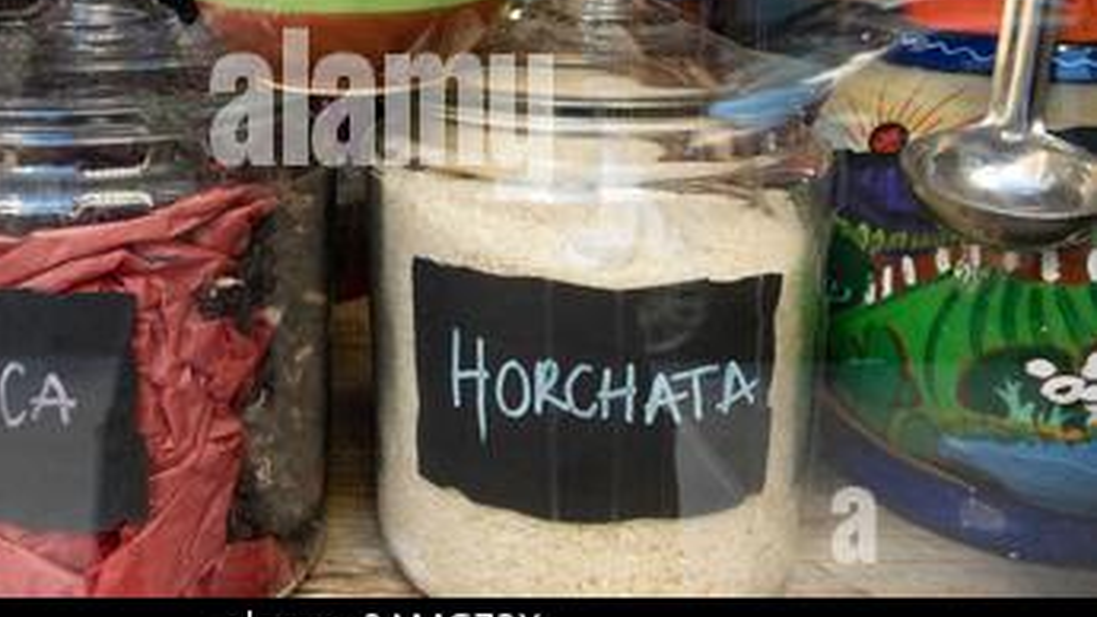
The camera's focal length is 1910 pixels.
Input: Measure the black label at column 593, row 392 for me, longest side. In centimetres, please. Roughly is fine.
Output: 14 cm or so.
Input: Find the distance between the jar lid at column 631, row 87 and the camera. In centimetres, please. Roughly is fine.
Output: 75 cm from the camera.
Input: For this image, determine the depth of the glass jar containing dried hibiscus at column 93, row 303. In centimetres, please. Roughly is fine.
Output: 71 cm, roughly.
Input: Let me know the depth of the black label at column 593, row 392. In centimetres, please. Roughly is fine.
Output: Roughly 73 cm.
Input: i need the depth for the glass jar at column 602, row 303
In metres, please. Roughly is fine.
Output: It's about 0.72 m away.
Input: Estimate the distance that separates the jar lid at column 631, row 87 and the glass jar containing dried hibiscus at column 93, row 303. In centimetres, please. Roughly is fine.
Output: Roughly 22 cm in a straight line.
